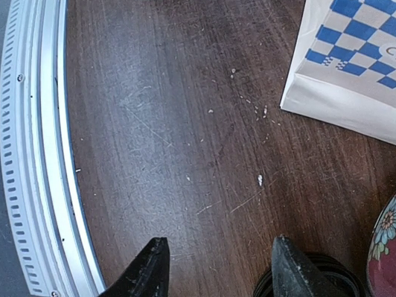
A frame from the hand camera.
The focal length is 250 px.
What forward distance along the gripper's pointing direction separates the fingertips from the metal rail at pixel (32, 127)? 6in in the pointing direction.
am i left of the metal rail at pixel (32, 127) nope
